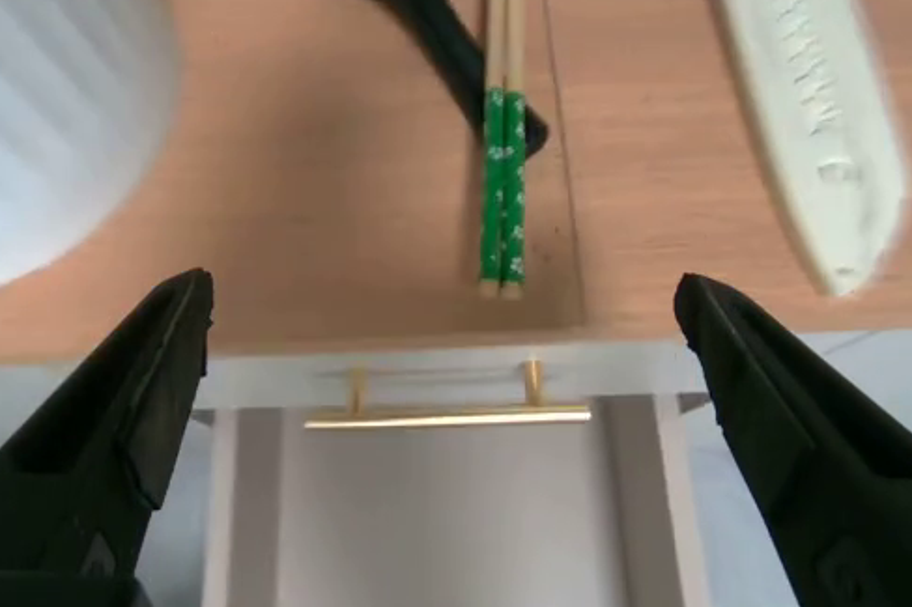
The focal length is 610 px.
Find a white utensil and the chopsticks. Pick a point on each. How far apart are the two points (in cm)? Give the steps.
White utensil: pixel (817, 122), depth ≈ 23.0 cm
Chopsticks: pixel (501, 178), depth ≈ 22.4 cm
Gap in the image plane ≈ 12.4 cm
Depth gap = 23.0 − 22.4 = 0.6 cm
Total distance = √(gap in the image plane² + depth gap²) = √(12.4² + 0.6²) = 12.4 cm
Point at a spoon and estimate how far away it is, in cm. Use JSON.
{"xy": [440, 43], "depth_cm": 24.4}
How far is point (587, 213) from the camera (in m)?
0.23
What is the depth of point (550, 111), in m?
0.25
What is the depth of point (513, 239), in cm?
21.9
